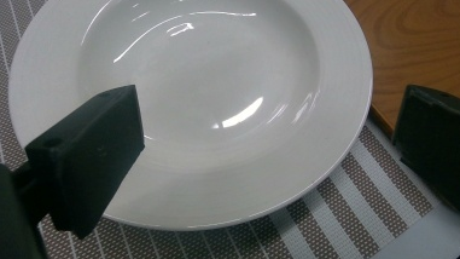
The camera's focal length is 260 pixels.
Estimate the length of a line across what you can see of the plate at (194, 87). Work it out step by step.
Actual span ≈ 20.3 cm
Edges: (10, 101), (370, 101)
Apparent span = 370 − 10 = 360 px
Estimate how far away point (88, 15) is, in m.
0.18
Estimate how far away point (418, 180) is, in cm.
16.8
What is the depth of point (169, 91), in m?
0.18
